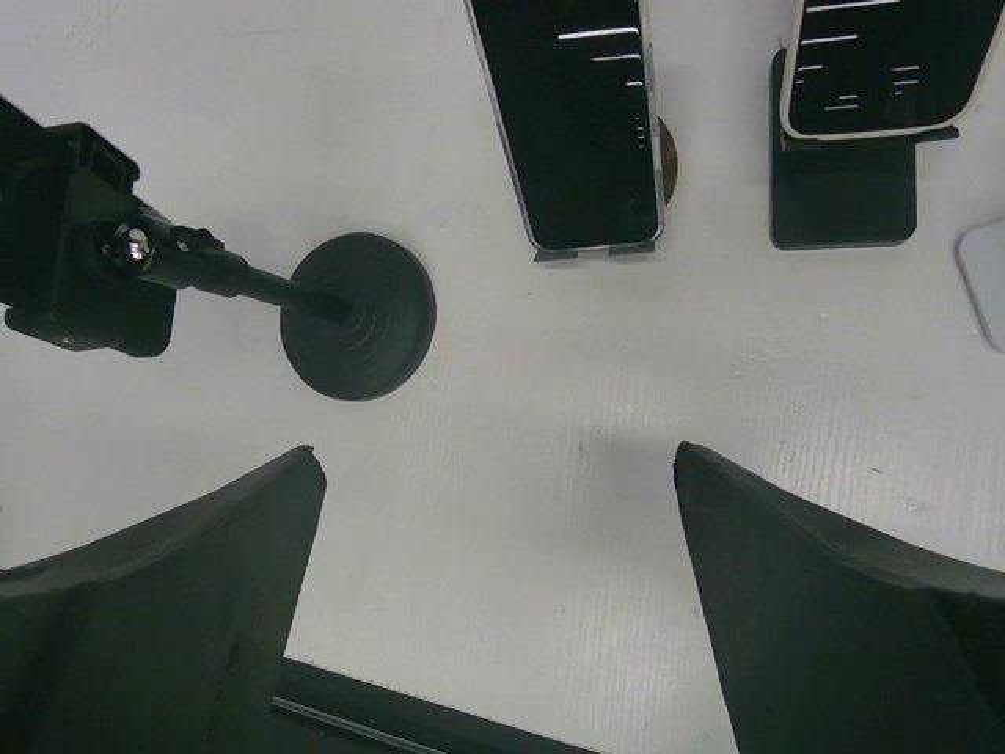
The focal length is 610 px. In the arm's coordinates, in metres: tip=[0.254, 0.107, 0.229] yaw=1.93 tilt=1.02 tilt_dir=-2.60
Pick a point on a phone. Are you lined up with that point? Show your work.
Phone: pixel (567, 63)
Where the gripper would land, going straight down: (614, 455)
Error right in the picture: about -0.001 m
Error up in the picture: about 0.173 m
Picture right, in the arm's axes = (cos(yaw), sin(yaw)) = (cos(1.93), sin(1.93)) = (-0.352, 0.936)
Picture up, in the arm's axes = (-sin(yaw), cos(yaw)) = (-0.936, -0.352)
Move = error right * picture right + error up * picture up = -0.001 * (-0.352, 0.936) + 0.173 * (-0.936, -0.352) = (-0.162, -0.062) m
New position = tip + move = (0.254, 0.107) + (-0.162, -0.062) = (0.092, 0.045) m
Distance to move = sqrt((-0.162)^2 + (-0.062)^2) = 0.173 m
Lined up (within 0.02 m)? 0.173 >= 0.02, so no
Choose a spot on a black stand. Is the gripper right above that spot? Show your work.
Black stand: pixel (845, 195)
Where the gripper would land, going straight down: (614, 455)
Error right in the picture: about 0.129 m
Error up in the picture: about 0.138 m
Picture right, in the arm's axes = (cos(yaw), sin(yaw)) = (cos(1.93), sin(1.93)) = (-0.352, 0.936)
Picture up, in the arm's axes = (-sin(yaw), cos(yaw)) = (-0.936, -0.352)
Move = error right * picture right + error up * picture up = 0.129 * (-0.352, 0.936) + 0.138 * (-0.936, -0.352) = (-0.175, 0.072) m
New position = tip + move = (0.254, 0.107) + (-0.175, 0.072) = (0.079, 0.179) m
Distance to move = sqrt((-0.175)^2 + 0.072^2) = 0.189 m
Lined up (within 0.02 m)? 0.189 >= 0.02, so no
